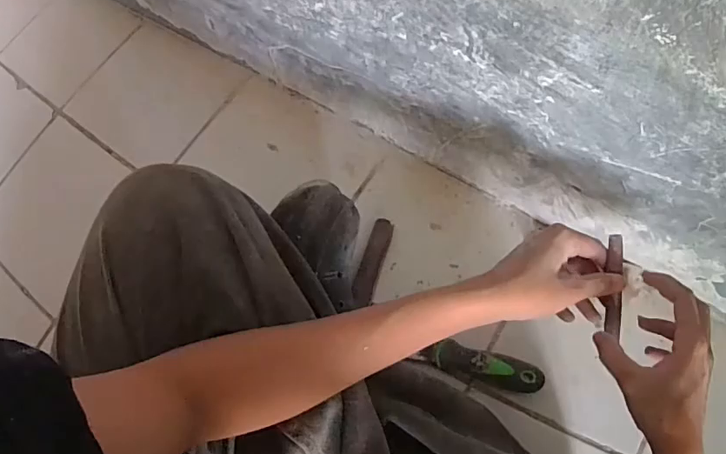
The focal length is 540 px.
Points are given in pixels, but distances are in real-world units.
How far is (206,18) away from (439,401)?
1.645ft

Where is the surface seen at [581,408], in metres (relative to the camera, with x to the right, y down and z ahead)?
(0.221, 0.194, 0.502)

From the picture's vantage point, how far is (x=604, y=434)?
49.4 cm

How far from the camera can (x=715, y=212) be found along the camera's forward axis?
389mm

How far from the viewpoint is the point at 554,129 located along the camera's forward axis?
42.3 centimetres

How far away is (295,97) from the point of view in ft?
2.089

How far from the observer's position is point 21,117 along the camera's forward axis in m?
0.636

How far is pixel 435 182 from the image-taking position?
0.597 meters

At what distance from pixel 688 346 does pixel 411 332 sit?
0.191 meters

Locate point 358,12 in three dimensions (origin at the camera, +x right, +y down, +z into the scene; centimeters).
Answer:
(-0.4, -18.2, 43.4)

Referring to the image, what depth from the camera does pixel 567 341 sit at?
51.9cm

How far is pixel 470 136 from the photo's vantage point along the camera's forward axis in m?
0.505

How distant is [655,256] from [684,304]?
0.184 metres

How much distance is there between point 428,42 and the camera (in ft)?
1.376

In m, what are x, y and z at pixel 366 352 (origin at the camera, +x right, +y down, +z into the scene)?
(0.002, 0.078, 0.329)
